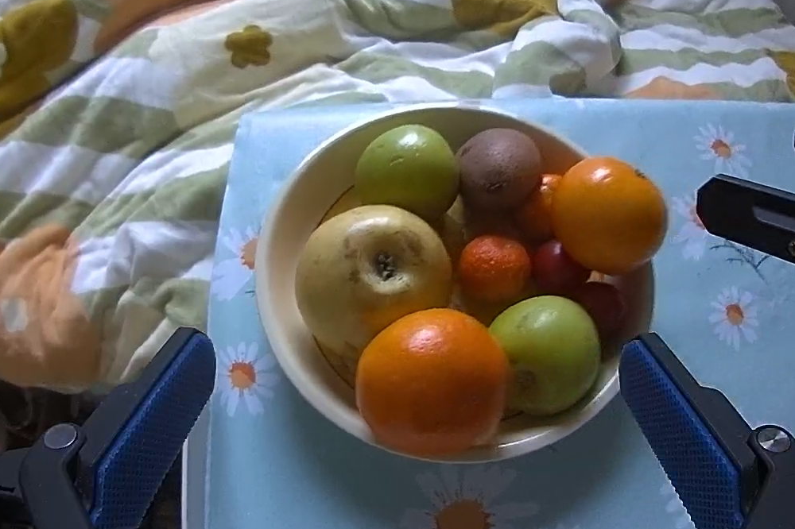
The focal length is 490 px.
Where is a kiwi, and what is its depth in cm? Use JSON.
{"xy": [500, 162], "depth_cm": 24.7}
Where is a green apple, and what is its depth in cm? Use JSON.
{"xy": [548, 341], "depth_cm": 18.8}
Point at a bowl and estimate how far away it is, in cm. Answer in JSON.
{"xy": [319, 191], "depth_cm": 27.0}
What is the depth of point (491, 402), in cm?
16.4
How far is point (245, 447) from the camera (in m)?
0.204
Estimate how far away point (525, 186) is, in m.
0.246
